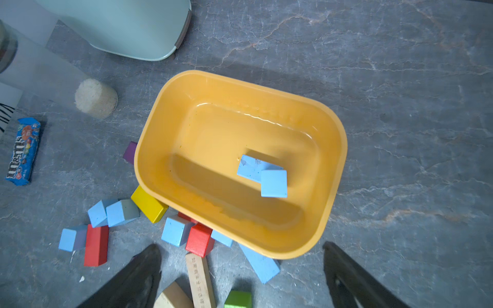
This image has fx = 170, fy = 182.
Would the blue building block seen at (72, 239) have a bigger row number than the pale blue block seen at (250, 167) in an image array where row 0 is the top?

Yes

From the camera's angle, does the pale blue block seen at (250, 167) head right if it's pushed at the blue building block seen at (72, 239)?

No

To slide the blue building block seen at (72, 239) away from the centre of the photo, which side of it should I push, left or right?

Right

